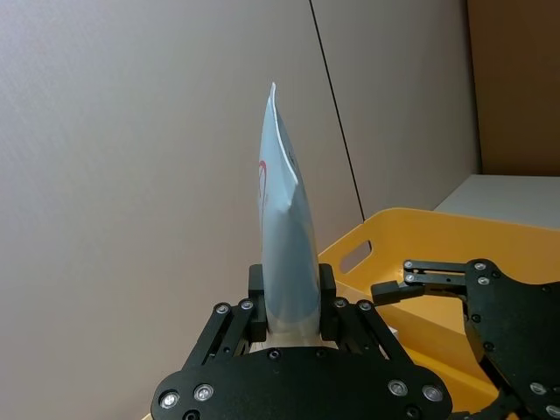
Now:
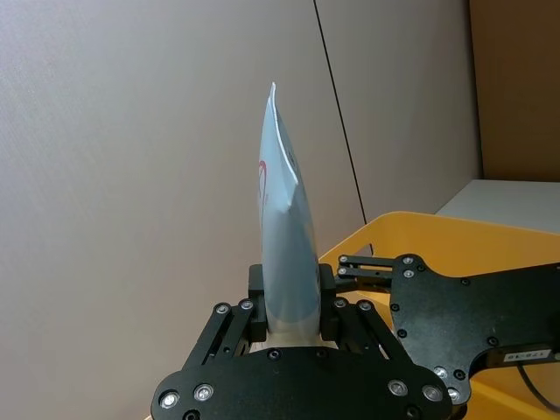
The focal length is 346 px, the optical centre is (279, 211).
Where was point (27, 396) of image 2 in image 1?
[31, 396]
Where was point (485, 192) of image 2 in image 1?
[483, 188]
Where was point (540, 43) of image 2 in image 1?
[537, 37]
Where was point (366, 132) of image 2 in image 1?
[363, 130]
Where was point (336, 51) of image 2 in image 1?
[332, 49]
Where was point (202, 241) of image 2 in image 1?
[201, 241]
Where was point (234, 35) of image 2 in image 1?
[229, 35]
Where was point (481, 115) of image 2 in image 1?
[479, 110]
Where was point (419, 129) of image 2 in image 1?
[417, 125]
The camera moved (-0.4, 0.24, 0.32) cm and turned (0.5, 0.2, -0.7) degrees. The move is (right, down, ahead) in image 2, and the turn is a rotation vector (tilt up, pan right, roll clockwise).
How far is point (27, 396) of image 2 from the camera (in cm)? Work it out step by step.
In image 1: (31, 396)
Lens distortion: small
Without the rotation = (31, 396) rotated by (-0.5, -0.2, 0.7) degrees = (26, 397)
Parallax in x = 26 − 27 = -1 px, too small to triangulate
Depth ≈ 32.6 cm
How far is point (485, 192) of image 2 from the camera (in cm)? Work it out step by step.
In image 1: (483, 188)
Lens distortion: small
Without the rotation = (483, 188) rotated by (-0.5, -0.2, 0.7) degrees = (482, 194)
Parallax in x = 482 − 485 = -3 px, too small to triangulate
Depth ≈ 77.5 cm
